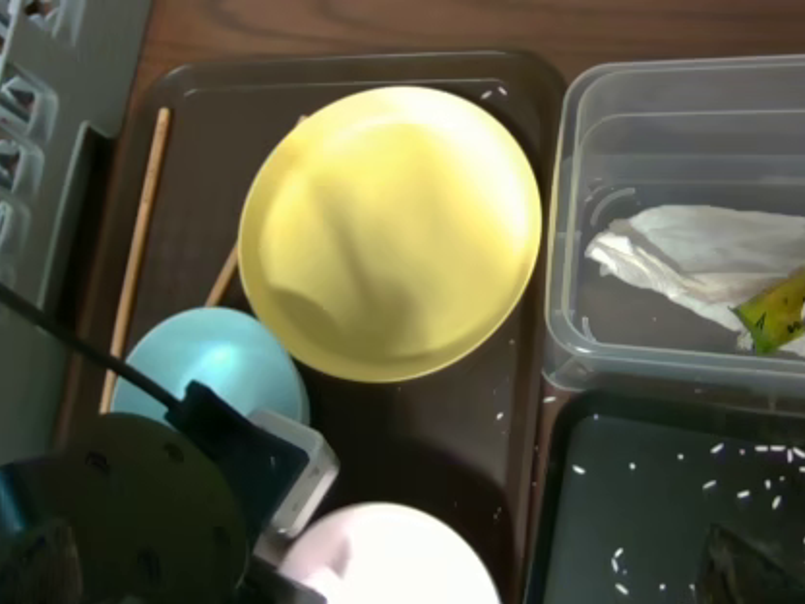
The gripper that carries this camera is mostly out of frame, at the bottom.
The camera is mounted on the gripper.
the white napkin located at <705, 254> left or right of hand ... Right.
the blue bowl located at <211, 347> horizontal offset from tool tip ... Left 10 centimetres.
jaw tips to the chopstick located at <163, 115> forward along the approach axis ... 40 centimetres.
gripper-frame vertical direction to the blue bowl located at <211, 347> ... Down.
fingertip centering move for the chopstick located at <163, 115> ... Left 16 centimetres, up 4 centimetres.
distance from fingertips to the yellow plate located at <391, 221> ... 32 centimetres.
